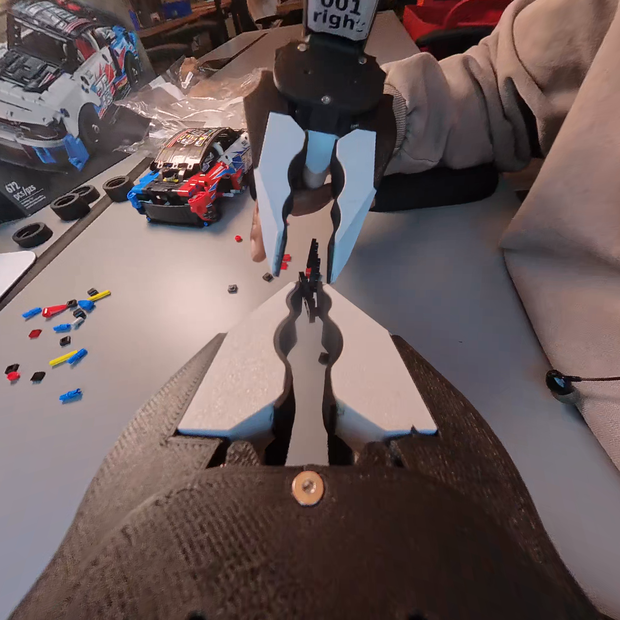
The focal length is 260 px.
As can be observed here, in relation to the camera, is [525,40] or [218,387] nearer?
[218,387]

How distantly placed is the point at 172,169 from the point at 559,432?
461 mm

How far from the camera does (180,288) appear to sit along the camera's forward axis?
0.282 metres

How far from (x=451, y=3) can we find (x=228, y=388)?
1.501 meters

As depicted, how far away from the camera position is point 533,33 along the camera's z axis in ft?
0.743

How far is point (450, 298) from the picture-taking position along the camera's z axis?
0.765 ft

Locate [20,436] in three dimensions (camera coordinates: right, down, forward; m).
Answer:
(-0.223, 0.098, 0.200)

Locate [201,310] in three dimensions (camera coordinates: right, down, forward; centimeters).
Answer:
(-10.9, 0.0, 25.9)

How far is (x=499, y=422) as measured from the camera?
169mm

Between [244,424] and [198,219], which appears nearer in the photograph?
[244,424]

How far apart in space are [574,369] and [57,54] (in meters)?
0.758

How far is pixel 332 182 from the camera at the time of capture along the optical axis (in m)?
0.178

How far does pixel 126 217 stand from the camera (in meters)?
0.388

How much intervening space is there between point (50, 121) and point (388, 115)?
0.562 meters

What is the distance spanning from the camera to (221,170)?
0.346 m

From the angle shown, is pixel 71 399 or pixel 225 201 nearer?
pixel 71 399

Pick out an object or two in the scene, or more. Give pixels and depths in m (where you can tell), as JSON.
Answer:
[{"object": "black studded strip", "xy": [311, 278]}, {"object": "half-built car", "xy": [198, 174], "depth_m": 0.340}, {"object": "grey tabletop", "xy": [161, 288], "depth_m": 0.285}]

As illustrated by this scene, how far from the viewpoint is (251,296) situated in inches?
10.37
